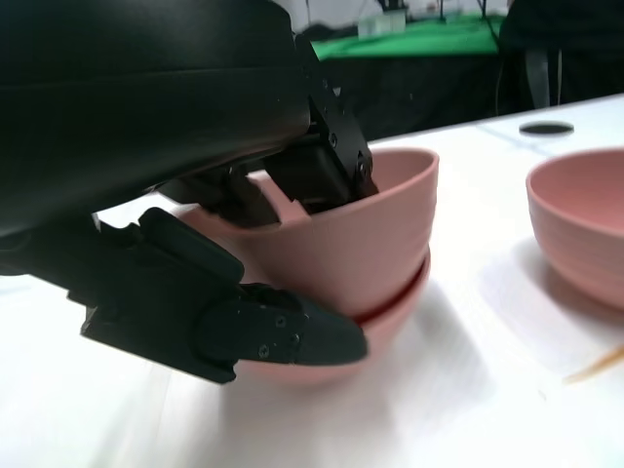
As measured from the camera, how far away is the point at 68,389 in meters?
0.21

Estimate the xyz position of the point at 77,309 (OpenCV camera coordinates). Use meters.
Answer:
(-0.172, 0.054, 0.274)

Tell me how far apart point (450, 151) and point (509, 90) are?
51.2cm

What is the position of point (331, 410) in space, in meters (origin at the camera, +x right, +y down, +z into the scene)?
(0.007, 0.079, 0.172)

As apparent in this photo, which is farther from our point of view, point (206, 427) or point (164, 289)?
point (206, 427)

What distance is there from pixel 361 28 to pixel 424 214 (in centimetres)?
94.1

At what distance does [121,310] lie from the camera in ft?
0.27

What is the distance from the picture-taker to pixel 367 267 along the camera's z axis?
0.13 m

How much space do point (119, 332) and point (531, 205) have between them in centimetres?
20.3

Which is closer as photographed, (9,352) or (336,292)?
(336,292)

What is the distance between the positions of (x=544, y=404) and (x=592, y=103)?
0.57m

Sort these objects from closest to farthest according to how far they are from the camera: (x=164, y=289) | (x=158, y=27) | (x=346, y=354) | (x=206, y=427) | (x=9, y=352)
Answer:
(x=158, y=27)
(x=164, y=289)
(x=346, y=354)
(x=206, y=427)
(x=9, y=352)

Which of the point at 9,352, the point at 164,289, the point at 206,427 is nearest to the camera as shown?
the point at 164,289

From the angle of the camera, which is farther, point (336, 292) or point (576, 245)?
point (576, 245)

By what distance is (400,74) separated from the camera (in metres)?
0.81

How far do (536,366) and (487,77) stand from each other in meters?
0.83

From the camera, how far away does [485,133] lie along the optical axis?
1.654ft

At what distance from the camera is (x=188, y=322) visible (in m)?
0.09

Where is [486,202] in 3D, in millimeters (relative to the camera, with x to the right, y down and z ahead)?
(144, -27, 330)

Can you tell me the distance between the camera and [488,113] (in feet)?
2.89

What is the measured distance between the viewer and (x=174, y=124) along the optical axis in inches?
2.48

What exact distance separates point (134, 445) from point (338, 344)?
119 millimetres

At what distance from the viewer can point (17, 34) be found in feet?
0.16
